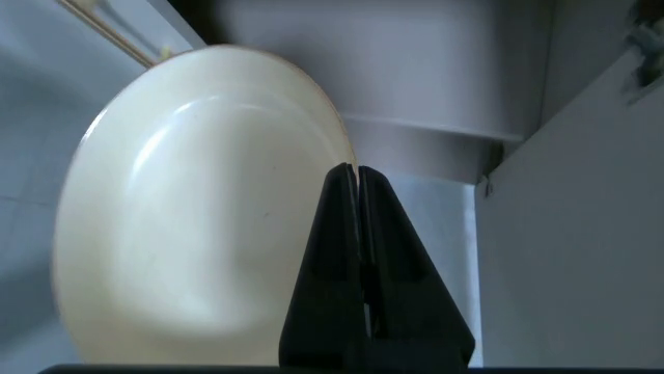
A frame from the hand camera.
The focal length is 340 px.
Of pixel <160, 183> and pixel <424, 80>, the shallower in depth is pixel <160, 183>.
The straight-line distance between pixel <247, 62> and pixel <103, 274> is 14 cm.
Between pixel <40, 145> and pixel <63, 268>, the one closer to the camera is pixel <63, 268>.
